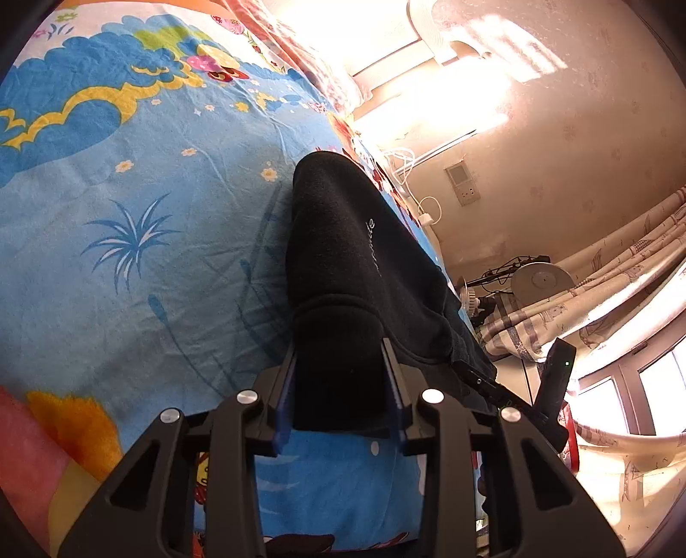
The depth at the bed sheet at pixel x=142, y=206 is 10 centimeters.
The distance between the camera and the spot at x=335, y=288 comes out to 12 centimeters.
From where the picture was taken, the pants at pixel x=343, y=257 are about 14 centimeters away.
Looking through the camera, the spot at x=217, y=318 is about 12 centimeters away.
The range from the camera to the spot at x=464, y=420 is 6 centimeters.
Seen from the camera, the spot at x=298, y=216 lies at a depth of 16 centimeters.
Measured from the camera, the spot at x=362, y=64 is 65 centimeters away.
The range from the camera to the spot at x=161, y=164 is 12 centimeters.
